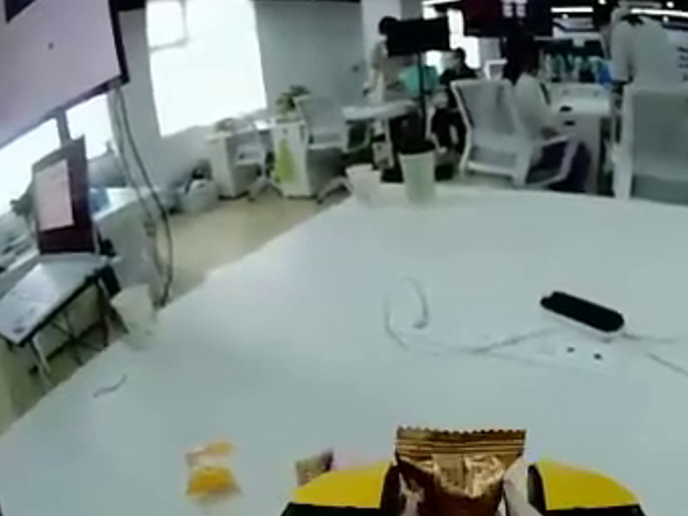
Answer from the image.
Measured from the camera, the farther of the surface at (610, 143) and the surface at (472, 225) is the surface at (610, 143).
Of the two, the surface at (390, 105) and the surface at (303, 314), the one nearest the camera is the surface at (303, 314).
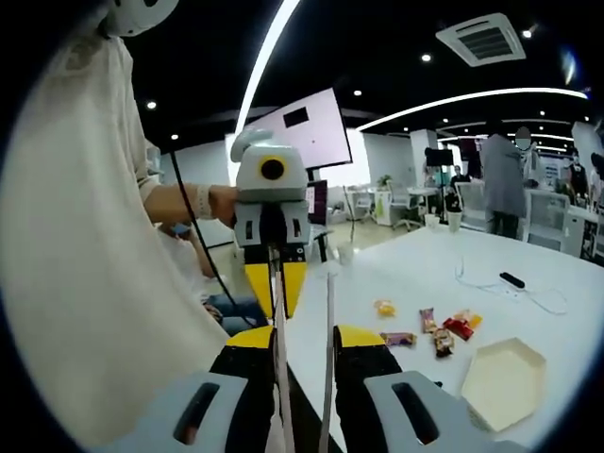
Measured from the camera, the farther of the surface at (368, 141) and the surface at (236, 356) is the surface at (368, 141).
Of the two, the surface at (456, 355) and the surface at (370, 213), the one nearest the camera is the surface at (456, 355).
